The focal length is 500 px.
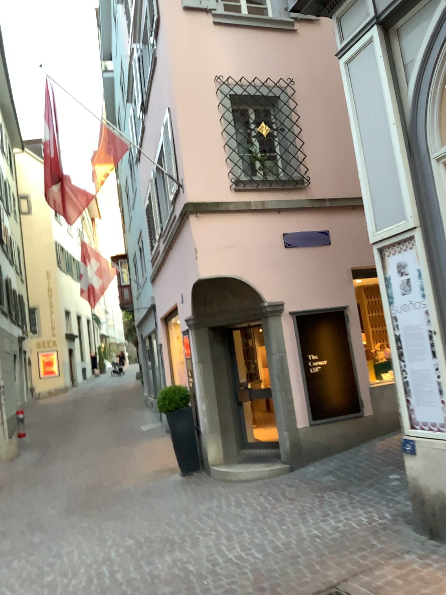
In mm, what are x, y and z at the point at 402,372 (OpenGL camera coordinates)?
(1444, -648, -4000)

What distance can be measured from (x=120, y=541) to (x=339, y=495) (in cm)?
214

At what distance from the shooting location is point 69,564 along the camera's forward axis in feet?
14.2

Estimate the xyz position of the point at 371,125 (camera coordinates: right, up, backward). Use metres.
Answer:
(1.24, 1.37, -4.13)

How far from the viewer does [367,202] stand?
13.7 ft

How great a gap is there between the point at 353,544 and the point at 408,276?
6.92 feet

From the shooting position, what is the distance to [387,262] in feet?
13.4

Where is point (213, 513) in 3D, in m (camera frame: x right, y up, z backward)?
(-0.08, -2.22, -4.97)

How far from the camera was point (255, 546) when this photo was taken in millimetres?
4043

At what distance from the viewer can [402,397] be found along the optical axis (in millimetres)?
4039

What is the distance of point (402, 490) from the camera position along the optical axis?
4746 mm

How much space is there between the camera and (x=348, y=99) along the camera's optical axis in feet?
14.5

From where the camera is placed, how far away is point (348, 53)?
14.2 ft

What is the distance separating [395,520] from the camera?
4145 millimetres
